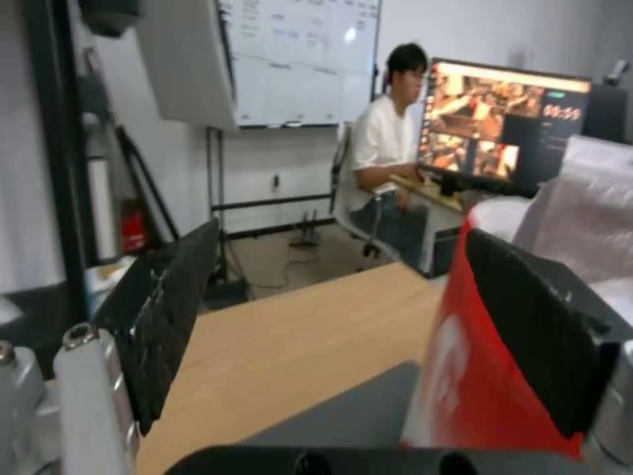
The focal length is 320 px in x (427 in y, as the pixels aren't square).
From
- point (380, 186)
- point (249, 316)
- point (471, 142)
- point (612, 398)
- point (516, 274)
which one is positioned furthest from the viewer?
point (380, 186)

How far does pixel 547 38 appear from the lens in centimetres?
417.2

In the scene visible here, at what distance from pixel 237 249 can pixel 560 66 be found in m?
4.822

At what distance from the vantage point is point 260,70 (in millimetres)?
2614

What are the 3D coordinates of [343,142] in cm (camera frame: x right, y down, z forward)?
(18.7, -49.3, 215.8)

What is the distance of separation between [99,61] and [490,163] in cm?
244.0

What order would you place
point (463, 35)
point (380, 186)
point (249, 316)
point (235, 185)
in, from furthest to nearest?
point (463, 35) > point (235, 185) > point (380, 186) > point (249, 316)

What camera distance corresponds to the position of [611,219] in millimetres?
389

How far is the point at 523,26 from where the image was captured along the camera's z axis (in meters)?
3.918

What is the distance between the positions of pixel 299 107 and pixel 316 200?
0.786m

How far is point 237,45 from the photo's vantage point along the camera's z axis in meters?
2.455

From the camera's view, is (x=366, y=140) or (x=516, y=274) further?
(x=366, y=140)

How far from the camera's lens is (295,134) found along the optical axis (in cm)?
311.9

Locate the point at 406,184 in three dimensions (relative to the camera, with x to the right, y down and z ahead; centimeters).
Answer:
(47.3, -21.7, 167.4)

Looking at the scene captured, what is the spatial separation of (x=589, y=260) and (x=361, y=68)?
2.982 metres

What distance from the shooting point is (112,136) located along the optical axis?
230.1 cm

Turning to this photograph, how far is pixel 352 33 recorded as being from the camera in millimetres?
2930

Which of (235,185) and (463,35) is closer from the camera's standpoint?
(235,185)

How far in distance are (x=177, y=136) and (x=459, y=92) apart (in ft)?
6.964

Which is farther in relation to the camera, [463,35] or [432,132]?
[463,35]

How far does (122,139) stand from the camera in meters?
2.274

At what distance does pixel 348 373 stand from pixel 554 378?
1.649ft

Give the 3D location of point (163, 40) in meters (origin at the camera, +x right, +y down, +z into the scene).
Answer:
(-0.694, -0.677, 1.437)
